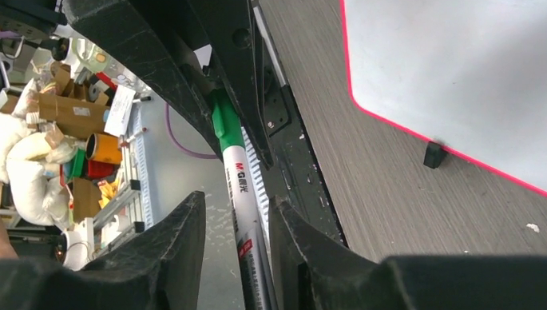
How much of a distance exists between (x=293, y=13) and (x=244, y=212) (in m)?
0.550

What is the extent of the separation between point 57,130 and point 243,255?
122.85 inches

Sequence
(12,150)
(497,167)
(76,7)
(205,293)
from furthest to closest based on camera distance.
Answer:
1. (12,150)
2. (205,293)
3. (497,167)
4. (76,7)

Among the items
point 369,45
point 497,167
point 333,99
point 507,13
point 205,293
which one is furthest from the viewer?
point 205,293

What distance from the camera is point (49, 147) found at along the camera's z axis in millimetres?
2816

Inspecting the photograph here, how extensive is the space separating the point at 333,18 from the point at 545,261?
1.828 feet

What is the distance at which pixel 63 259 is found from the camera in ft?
3.026

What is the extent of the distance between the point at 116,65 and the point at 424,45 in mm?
726

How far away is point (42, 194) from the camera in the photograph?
2785mm

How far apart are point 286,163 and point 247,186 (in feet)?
1.396

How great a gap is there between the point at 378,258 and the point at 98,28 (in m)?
0.411

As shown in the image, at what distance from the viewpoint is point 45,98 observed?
103.88 inches

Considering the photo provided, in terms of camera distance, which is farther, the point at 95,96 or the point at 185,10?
the point at 95,96

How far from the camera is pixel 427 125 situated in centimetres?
38.4

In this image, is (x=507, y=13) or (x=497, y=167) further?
(x=497, y=167)

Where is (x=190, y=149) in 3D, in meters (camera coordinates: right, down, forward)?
(-0.184, -0.011, 0.749)

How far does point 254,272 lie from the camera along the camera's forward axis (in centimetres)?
11.4

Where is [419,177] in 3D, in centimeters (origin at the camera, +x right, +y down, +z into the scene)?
(17.0, 2.7, 42.0)

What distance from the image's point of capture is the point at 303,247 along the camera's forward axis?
8.7cm

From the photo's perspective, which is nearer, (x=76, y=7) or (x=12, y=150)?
(x=76, y=7)

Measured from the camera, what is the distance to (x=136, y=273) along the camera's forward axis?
6.0 centimetres

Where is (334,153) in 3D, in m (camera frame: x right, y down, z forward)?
(0.085, -0.003, 0.504)

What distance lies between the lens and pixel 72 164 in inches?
109.73
